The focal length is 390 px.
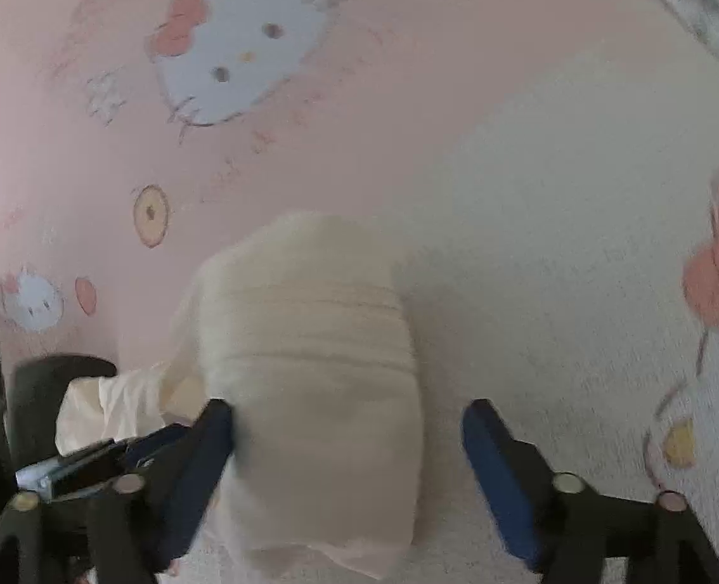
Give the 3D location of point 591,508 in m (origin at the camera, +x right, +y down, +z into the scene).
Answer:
(0.052, 0.048, 0.066)

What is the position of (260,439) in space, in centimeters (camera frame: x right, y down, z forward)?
(-3.3, 4.9, 12.0)

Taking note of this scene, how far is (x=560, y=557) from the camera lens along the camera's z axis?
2.14 inches

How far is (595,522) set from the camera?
0.202 feet

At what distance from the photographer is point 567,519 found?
2.54 inches

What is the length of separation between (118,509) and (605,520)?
10.6 centimetres

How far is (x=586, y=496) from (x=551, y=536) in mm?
14

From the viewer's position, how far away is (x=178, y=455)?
0.09m

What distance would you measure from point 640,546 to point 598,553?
0.02 metres

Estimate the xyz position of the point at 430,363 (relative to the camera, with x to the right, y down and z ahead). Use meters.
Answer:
(0.034, 0.034, 0.184)

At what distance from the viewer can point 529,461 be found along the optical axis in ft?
0.28

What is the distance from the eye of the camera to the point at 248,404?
121mm

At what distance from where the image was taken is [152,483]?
0.07 metres

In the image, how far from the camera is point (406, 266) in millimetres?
210

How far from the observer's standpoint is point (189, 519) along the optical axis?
0.257 feet
